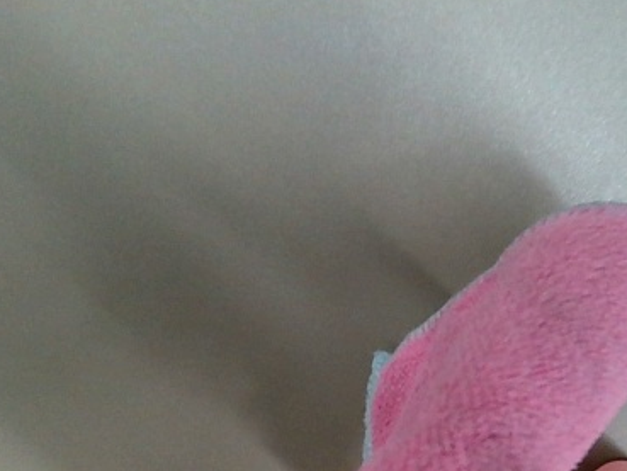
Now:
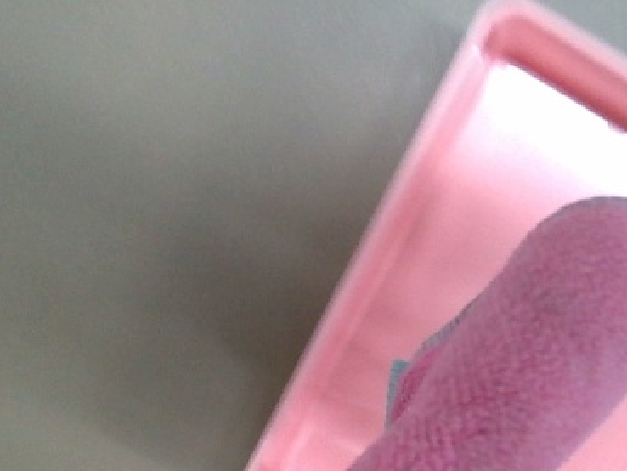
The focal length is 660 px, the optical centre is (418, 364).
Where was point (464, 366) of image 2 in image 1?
moved
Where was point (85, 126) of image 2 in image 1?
[26, 360]
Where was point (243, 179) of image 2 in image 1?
out of view
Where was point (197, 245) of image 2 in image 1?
out of view
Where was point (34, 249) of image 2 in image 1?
out of view
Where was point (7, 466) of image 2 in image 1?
out of view
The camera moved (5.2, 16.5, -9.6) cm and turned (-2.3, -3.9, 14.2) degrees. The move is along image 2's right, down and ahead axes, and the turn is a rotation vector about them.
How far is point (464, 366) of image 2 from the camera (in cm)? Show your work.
Match in image 1: it moved, so can't triangulate
Estimated depth ≈ 14.8 cm
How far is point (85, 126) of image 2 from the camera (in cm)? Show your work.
Match in image 1: (26, 360)
Lens distortion: small
Corrected for the turn = (26, 360) rotated by (2.3, 3.9, -14.2) degrees = (92, 422)
Shift in y = 422 - 126 = 296 px
Pixels from centre = 422 - 364 = 58 px
Depth = (focal length * move down - pixels from centre * move ahead) / shift = (660 * 16.5 - 58 * (-9.6)) / 296 = (10890 - (-556.8)) / 296 = 11446.8 / 296 = 38.7 cm
